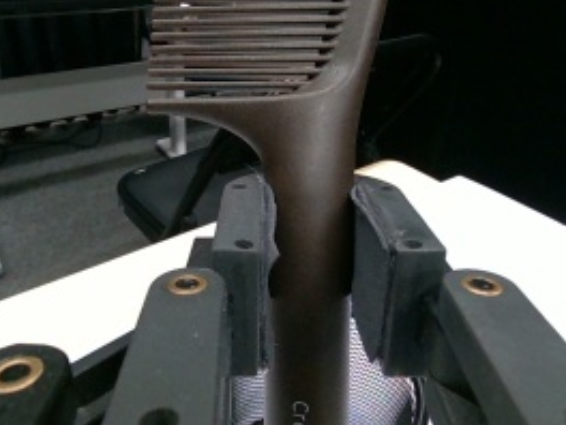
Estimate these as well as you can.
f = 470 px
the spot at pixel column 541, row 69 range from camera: 100.5 cm
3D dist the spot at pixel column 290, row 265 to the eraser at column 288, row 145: not in view
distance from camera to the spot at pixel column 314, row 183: 9.8 cm
